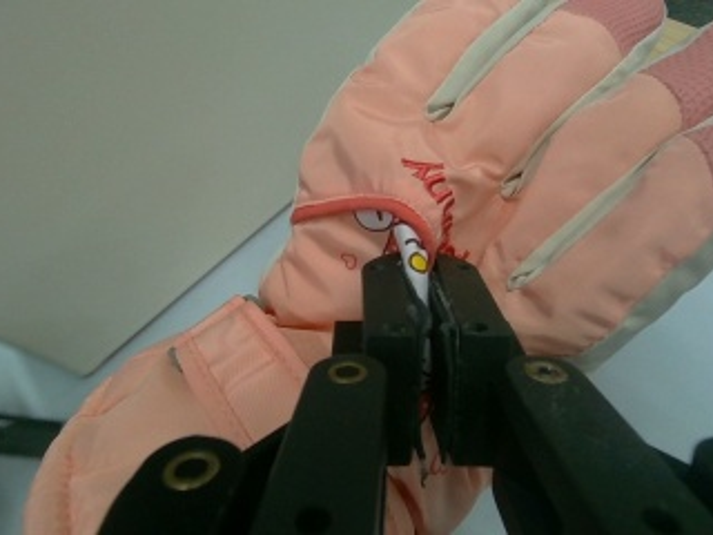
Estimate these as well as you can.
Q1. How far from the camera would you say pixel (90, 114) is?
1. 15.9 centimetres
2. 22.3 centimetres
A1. 1.

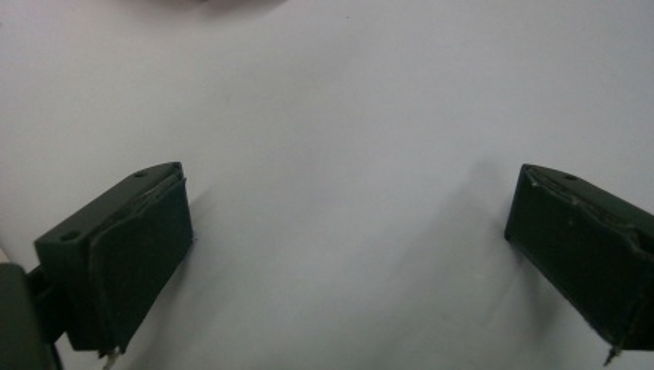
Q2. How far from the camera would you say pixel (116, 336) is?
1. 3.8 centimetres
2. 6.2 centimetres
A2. 2.

